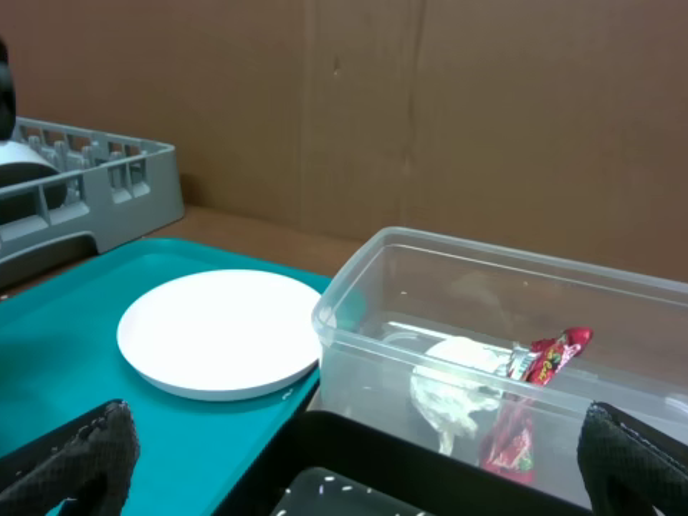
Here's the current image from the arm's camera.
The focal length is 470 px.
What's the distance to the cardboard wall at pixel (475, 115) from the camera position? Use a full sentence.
The image puts the cardboard wall at pixel (475, 115) at a depth of 546mm.
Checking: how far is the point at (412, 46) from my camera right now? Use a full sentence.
Relative to the camera, the point at (412, 46) sits at a depth of 541mm.
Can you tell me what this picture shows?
A round white plate sits on a teal surface between a grey rack and a clear plastic container holding a couple of wrapped items, with dark gripper fingers at the lower edges.
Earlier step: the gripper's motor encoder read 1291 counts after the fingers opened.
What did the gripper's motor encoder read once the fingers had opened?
1291 counts
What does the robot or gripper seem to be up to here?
It looks like it may be picking up or sorting items around the clear container and the plate, though the exact task isn't clear.
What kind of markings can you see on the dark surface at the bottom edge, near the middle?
It has small white specks scattered across it.
